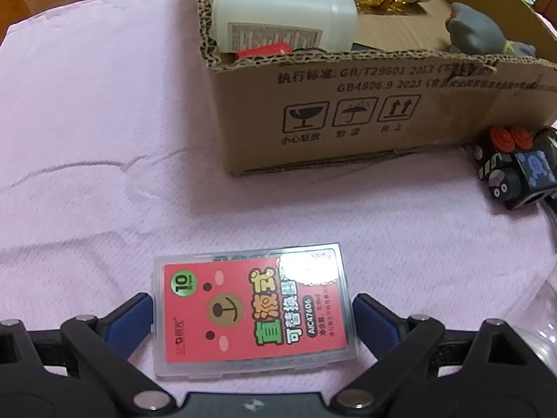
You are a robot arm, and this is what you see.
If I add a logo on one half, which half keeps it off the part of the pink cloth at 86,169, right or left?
Right.
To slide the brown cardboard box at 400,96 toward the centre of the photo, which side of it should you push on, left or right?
Right.
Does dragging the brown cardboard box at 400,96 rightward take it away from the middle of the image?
Yes.
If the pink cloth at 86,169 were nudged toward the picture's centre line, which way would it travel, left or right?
Right.
